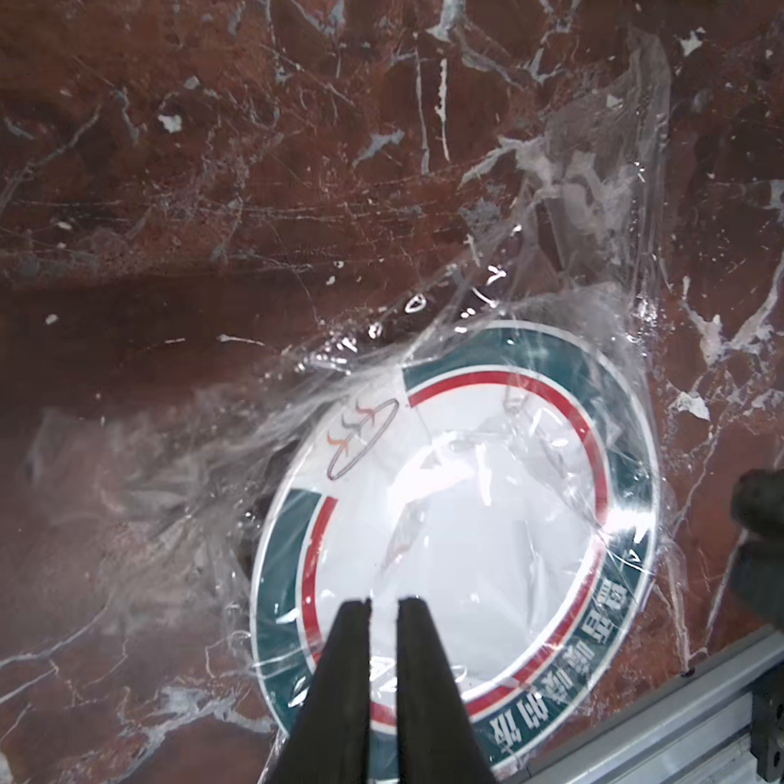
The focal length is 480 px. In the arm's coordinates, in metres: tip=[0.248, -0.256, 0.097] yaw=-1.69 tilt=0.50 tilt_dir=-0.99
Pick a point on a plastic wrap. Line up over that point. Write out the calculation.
Plastic wrap: pixel (436, 456)
Where the gripper would land: (301, 484)
Offset right in the image ≈ 0.056 m
Offset up in the image ≈ -0.002 m
Image right, in the arm's axes = (cos(yaw), sin(yaw)) = (cos(-1.69), sin(-1.69)) = (-0.119, -0.993)
Image up, in the arm's axes = (-sin(yaw), cos(yaw)) = (0.993, -0.119)
Move = offset right * image right + offset up * image up = 0.056 * (-0.119, -0.993) + (-0.002) * (0.993, -0.119) = (-0.009, -0.055) m
Goal = tip + move = (0.248, -0.256) + (-0.009, -0.055) = (0.239, -0.311) m
Distance to move = sqrt((-0.009)^2 + (-0.055)^2) = 0.056 m
Lined up before the move (within 0.02 m)? 0.056 >= 0.02, so no
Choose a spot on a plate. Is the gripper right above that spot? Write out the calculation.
Plate: pixel (469, 489)
Where the gripper would land: (301, 484)
Offset right in the image ≈ 0.073 m
Offset up in the image ≈ -0.018 m
Image right, in the arm's axes = (cos(yaw), sin(yaw)) = (cos(-1.69), sin(-1.69)) = (-0.119, -0.993)
Image up, in the arm's axes = (-sin(yaw), cos(yaw)) = (0.993, -0.119)
Move = offset right * image right + offset up * image up = 0.073 * (-0.119, -0.993) + (-0.018) * (0.993, -0.119) = (-0.027, -0.070) m
Goal = tip + move = (0.248, -0.256) + (-0.027, -0.070) = (0.221, -0.326) m
Distance to move = sqrt((-0.027)^2 + (-0.070)^2) = 0.075 m
Lined up (within 0.02 m)? 0.075 >= 0.02, so no
